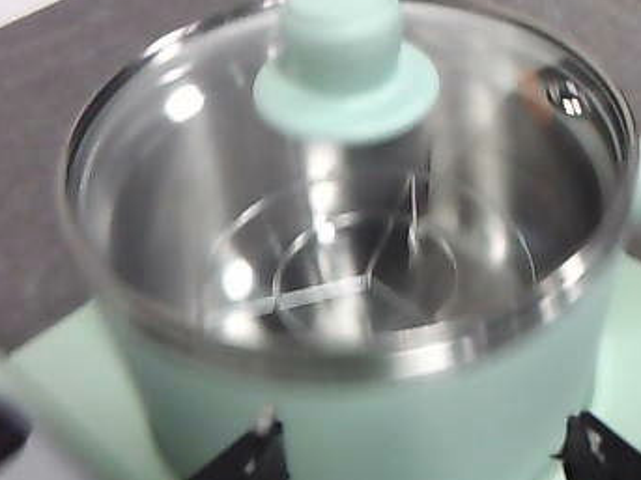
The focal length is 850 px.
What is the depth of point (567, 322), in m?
0.212
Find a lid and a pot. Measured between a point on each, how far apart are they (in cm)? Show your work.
Lid: pixel (348, 126), depth: about 22.2 cm
Pot: pixel (348, 202), depth: about 24.6 cm
Offset in the image plane: about 1.9 cm
Depth offset = 24.6 - 22.2 = 2.4 cm
Total distance = sqrt(offset in the image plane^2 + depth offset^2) = sqrt(1.9^2 + 2.4^2) = 3.1 cm
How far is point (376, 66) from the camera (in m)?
0.219
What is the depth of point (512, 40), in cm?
25.5
